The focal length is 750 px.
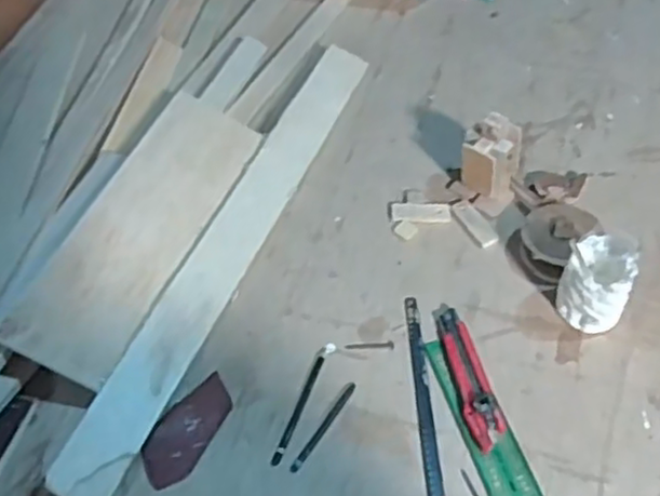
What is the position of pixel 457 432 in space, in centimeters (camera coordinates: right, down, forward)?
(12.0, 17.4, 69.8)

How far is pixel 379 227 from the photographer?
861 millimetres

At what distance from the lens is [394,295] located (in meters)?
0.805

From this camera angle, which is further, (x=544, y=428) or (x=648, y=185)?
(x=648, y=185)

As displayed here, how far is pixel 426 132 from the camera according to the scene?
37.95 inches

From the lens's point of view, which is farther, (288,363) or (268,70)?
(268,70)

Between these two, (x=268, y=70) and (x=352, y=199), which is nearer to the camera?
(x=352, y=199)

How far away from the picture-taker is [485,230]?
85.0 centimetres

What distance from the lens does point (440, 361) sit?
74.8cm

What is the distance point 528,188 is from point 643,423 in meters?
0.301

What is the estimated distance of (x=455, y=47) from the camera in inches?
42.03

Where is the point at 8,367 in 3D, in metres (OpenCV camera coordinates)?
(-0.317, 0.118, 0.742)

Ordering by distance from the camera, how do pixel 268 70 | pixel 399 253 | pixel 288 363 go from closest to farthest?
pixel 288 363
pixel 399 253
pixel 268 70

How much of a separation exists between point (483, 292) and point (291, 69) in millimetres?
409

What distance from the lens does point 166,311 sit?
0.759 meters

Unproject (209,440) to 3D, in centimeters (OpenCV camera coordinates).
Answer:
(-11.3, 18.0, 69.9)

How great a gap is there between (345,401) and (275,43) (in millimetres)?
535

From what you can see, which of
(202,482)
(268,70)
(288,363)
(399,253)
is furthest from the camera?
(268,70)

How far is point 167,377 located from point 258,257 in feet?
0.565

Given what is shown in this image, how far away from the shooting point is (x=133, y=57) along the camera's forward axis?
1.036m

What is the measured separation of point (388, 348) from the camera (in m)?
0.763

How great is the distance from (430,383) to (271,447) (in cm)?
16.7

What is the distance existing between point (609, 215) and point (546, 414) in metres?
0.251
